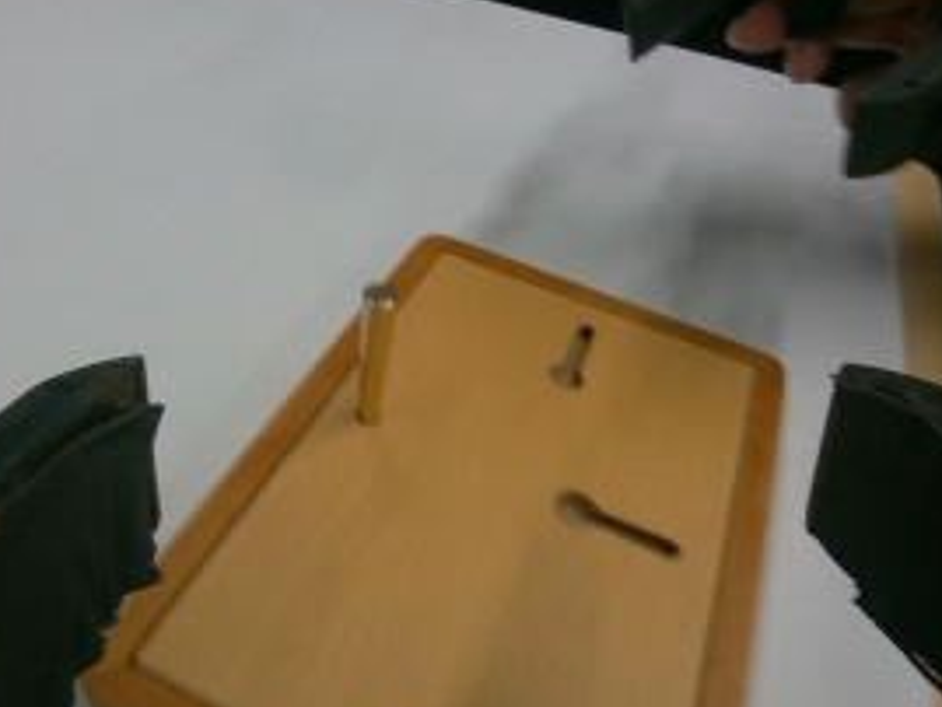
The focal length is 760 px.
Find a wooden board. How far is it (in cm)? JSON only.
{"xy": [460, 530], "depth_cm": 17.4}
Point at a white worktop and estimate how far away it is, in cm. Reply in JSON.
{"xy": [22, 176], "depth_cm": 28.8}
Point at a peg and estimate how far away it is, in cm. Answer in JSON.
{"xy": [372, 355], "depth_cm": 17.7}
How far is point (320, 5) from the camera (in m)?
0.440
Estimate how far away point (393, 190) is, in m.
0.308
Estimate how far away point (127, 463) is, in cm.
8.2
